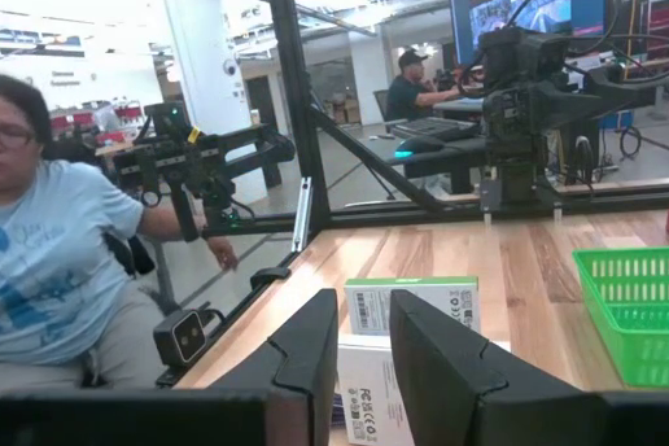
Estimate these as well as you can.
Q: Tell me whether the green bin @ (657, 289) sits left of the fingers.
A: nope
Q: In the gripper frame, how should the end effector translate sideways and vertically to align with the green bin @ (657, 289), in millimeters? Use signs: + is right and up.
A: (316, -140)
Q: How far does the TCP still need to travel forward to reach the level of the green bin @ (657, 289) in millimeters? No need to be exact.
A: 266
